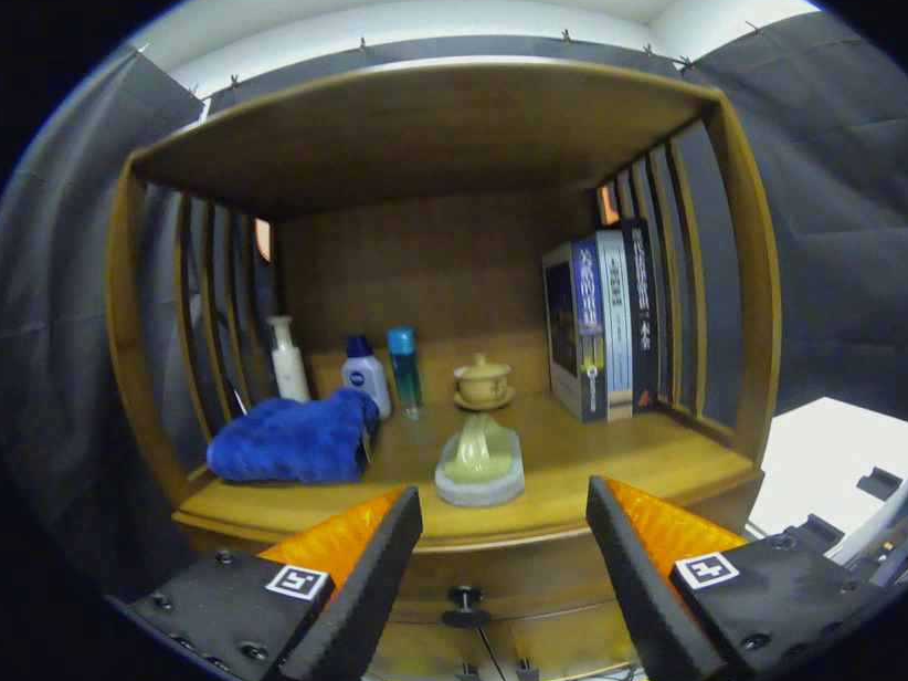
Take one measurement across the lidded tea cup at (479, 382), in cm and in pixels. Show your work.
Physical size ≈ 7.7 cm
Endpoints: (453, 382), (508, 382)
Size in the image = 508 − 453 = 55 px
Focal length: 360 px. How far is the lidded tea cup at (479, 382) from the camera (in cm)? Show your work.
Depth = focal length × physical size ÷ size in the image = 360 × 7.7 ÷ 55 = 50.4 cm
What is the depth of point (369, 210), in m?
0.506
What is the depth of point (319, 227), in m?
0.501
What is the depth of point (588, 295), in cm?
39.5
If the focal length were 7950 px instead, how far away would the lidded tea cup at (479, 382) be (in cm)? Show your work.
Depth = focal length × physical size ÷ size in the image = 7950 × 7.7 ÷ 55 = 1113.0 cm
